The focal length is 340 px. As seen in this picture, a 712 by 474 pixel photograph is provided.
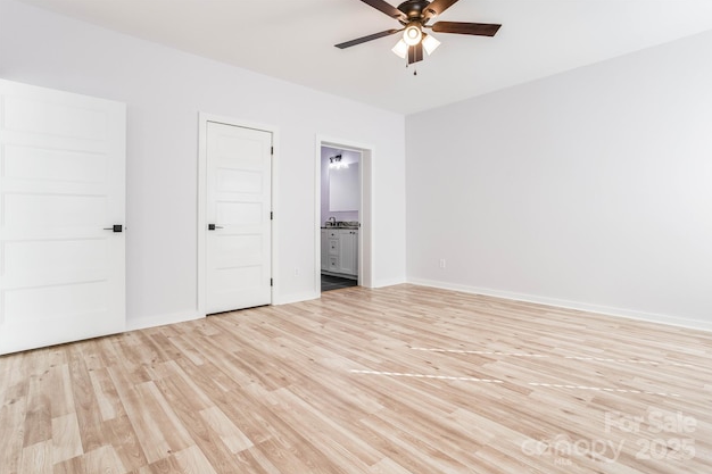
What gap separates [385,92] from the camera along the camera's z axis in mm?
4814

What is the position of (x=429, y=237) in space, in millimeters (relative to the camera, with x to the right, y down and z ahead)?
(1216, -1, 5616)

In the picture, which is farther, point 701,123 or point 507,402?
point 701,123

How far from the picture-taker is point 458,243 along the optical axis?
5.23 meters

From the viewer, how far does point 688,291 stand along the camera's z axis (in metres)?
3.35

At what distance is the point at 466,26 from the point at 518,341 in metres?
2.65

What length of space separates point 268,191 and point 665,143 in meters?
4.38

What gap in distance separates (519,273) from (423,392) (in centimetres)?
312

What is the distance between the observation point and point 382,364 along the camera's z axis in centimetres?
249

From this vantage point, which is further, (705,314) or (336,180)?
(336,180)

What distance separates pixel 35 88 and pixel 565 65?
5.22 metres

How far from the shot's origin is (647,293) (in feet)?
11.8

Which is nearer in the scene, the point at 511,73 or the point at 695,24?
the point at 695,24

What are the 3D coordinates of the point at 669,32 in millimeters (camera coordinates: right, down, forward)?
(3012, -1968, 3244)

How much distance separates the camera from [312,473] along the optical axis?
138 centimetres

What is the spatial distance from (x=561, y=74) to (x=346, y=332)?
400 centimetres

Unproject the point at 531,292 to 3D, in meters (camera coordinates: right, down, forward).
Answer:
(2.31, 0.73, 4.46)

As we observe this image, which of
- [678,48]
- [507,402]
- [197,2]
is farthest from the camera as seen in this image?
[678,48]

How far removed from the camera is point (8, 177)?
2.66 meters

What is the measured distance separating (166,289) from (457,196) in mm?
4096

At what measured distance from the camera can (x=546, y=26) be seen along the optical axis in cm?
312

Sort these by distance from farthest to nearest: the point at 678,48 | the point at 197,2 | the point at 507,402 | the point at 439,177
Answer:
the point at 439,177, the point at 678,48, the point at 197,2, the point at 507,402

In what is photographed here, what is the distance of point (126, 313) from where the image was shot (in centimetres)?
326
